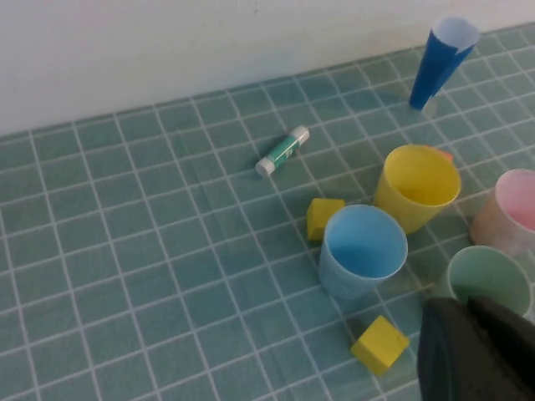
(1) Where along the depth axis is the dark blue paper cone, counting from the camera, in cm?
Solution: 60.2 cm
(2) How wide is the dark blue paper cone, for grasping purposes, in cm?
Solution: 4.4 cm
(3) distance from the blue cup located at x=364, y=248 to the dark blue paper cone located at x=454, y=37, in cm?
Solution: 28.0 cm
